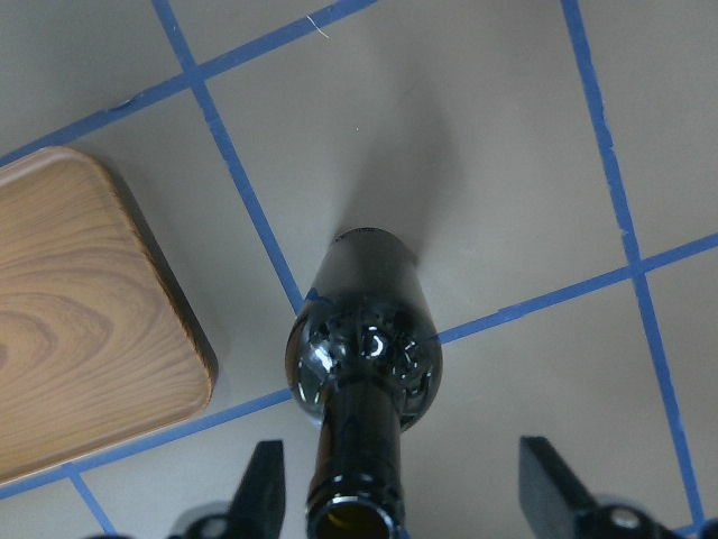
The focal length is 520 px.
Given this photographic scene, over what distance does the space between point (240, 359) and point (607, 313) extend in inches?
11.11

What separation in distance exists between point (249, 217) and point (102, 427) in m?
0.219

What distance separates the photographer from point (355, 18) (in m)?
0.335

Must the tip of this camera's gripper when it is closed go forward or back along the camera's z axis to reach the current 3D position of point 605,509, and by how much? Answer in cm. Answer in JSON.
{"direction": "back", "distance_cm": 4.9}

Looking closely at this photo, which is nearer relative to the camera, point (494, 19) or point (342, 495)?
point (342, 495)

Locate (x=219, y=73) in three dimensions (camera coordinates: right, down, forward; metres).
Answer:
(-0.094, -0.130, 0.347)

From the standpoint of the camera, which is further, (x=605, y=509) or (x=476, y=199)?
(x=476, y=199)

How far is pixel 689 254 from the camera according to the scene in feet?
1.236

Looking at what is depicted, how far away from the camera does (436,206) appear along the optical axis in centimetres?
37.0

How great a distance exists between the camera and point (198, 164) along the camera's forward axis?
1.197ft

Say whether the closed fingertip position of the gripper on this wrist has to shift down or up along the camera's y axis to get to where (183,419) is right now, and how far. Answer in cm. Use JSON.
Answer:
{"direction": "down", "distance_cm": 6.1}

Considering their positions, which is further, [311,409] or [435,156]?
[435,156]

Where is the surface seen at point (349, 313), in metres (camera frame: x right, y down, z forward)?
(-0.005, 0.020, 0.231)

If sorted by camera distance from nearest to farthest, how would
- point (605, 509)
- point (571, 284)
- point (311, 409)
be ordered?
point (605, 509) < point (311, 409) < point (571, 284)

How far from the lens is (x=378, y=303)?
234 mm

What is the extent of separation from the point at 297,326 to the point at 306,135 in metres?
0.161

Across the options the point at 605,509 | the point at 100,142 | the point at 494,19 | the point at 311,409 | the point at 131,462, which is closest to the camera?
the point at 605,509

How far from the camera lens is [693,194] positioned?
0.364m

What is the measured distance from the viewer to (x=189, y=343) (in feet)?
1.320

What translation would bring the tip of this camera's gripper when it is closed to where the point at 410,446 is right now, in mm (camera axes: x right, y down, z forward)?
(28, 88, 269)

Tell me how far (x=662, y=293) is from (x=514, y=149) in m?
0.157

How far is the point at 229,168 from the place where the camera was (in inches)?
14.39

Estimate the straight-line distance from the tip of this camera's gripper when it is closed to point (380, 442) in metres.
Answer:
0.009

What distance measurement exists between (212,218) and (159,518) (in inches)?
10.86

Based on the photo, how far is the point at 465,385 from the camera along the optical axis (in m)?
0.412

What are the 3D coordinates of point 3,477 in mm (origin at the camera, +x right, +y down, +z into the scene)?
(-308, 180, 446)

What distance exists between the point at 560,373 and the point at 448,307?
0.105 m
